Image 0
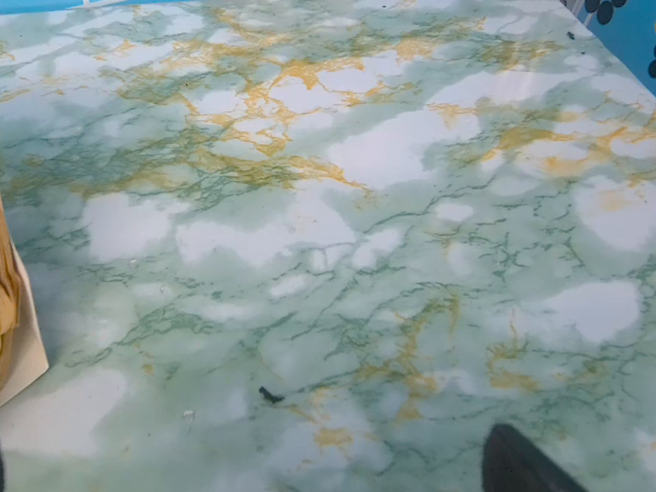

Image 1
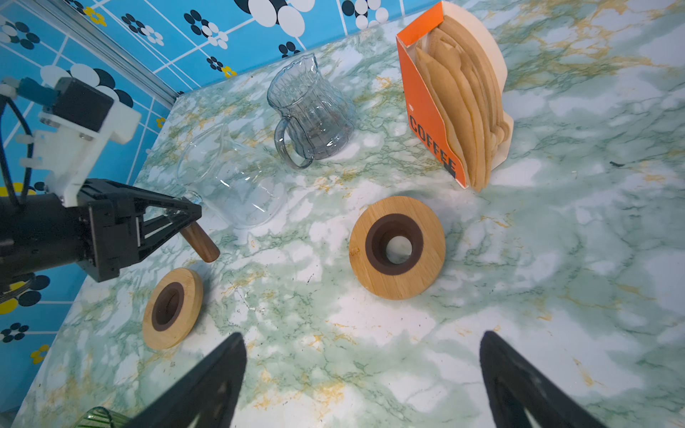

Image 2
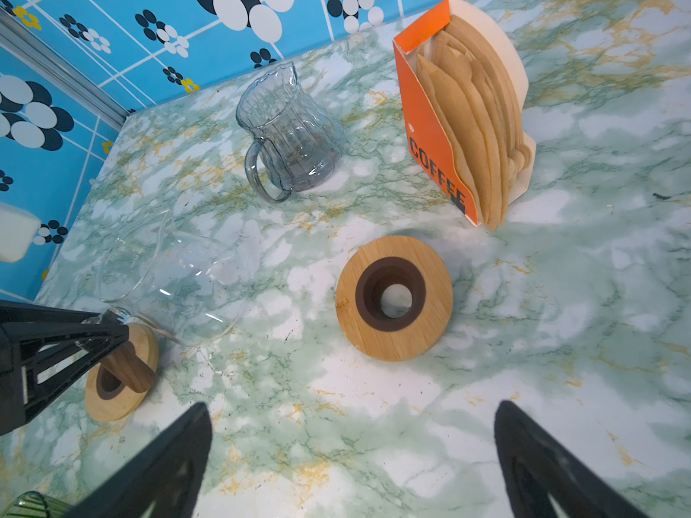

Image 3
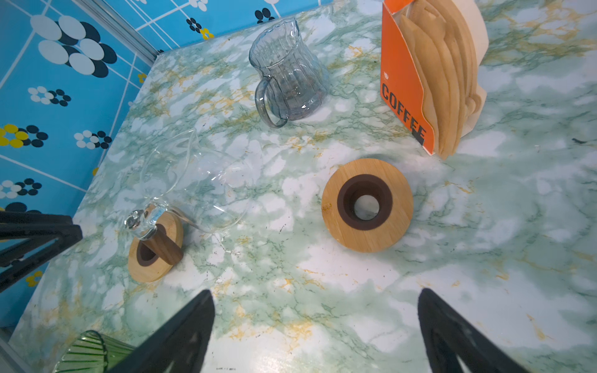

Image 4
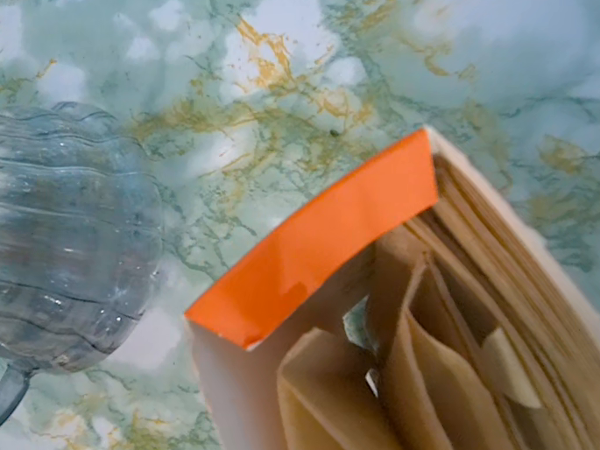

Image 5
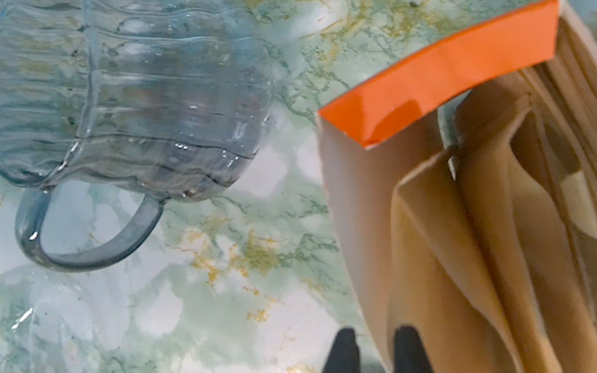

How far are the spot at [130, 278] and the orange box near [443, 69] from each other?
about 276 millimeters

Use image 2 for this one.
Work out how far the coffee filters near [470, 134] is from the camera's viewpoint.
about 210 millimeters

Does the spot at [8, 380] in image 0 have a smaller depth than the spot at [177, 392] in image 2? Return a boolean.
true

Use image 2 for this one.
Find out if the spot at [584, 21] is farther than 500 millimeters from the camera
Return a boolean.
false

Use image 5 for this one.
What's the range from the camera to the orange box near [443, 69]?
about 92 millimeters

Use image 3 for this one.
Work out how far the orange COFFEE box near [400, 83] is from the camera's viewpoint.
about 229 millimeters

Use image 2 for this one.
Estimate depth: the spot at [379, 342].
about 229 millimeters

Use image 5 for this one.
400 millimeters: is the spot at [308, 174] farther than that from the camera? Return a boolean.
false

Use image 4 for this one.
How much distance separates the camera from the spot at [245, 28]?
about 249 millimeters

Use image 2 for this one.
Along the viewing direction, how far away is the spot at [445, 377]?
about 226 millimeters

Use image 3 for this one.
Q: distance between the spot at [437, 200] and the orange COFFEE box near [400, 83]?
about 127 millimeters

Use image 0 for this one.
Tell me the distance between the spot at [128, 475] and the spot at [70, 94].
about 223 millimeters

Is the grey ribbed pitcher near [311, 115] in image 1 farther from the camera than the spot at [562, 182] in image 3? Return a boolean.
true

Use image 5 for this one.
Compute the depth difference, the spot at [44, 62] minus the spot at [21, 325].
about -169 millimeters

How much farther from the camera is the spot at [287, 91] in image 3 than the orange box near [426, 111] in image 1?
59 millimeters

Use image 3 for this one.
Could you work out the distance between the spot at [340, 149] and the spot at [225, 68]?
about 362 millimeters

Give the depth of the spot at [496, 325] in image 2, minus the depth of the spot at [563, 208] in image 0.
-39 millimeters

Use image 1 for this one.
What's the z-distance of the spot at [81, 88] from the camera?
about 189 millimeters

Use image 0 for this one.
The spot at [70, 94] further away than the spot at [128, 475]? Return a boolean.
true

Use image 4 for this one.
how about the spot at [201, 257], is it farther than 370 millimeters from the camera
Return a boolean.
false

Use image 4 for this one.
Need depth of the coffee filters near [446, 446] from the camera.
about 106 millimeters

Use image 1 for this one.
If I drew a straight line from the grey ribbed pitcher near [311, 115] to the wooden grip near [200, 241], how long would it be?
about 206 millimeters

